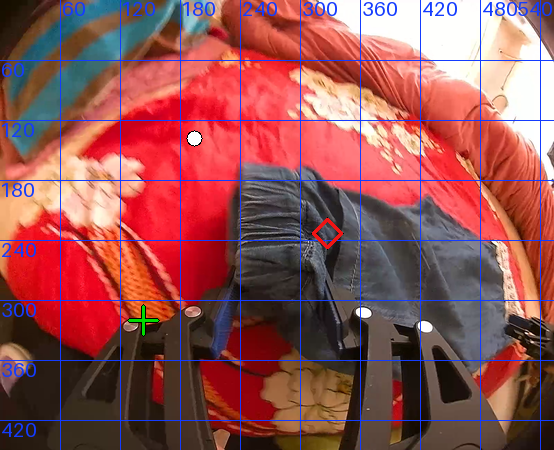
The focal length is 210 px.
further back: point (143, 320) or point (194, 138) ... point (194, 138)
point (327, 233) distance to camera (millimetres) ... 125
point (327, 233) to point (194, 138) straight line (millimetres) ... 188
